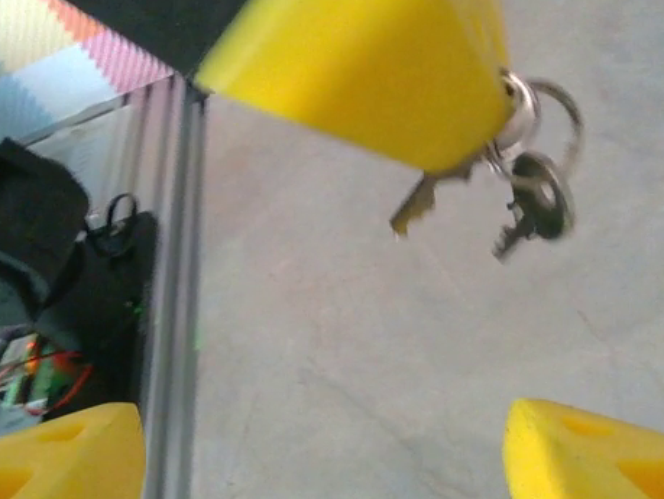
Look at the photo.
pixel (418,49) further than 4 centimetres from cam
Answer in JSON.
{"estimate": true}
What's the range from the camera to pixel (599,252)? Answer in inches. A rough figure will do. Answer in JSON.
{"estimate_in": 13}
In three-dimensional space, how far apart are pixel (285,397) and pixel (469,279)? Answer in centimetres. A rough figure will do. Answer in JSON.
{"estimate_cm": 13}
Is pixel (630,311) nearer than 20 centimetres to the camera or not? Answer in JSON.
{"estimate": false}
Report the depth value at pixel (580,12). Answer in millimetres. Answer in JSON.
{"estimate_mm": 445}
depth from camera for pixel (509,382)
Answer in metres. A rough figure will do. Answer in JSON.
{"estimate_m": 0.30}
